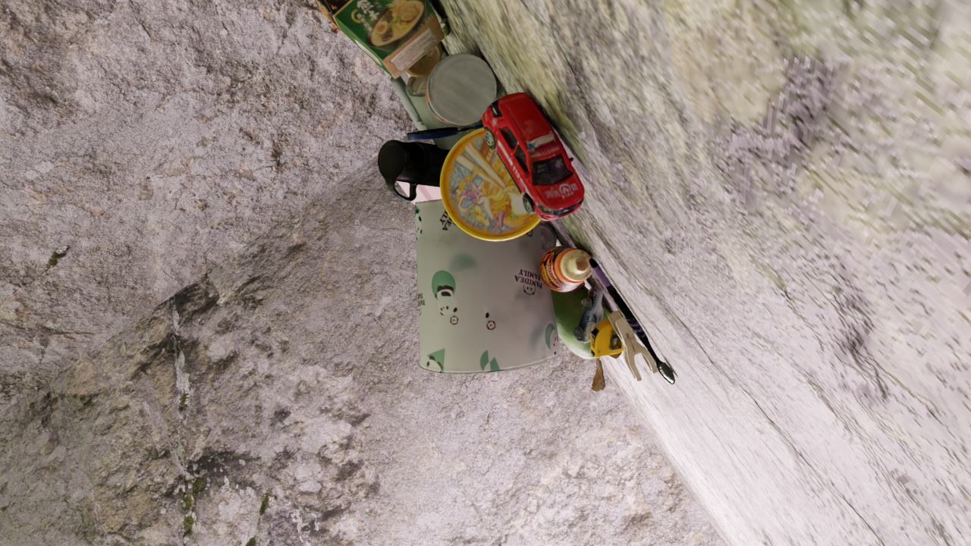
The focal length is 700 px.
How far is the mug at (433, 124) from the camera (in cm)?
103.4
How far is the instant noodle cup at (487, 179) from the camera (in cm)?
76.6
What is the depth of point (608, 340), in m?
1.002
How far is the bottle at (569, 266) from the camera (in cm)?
94.4
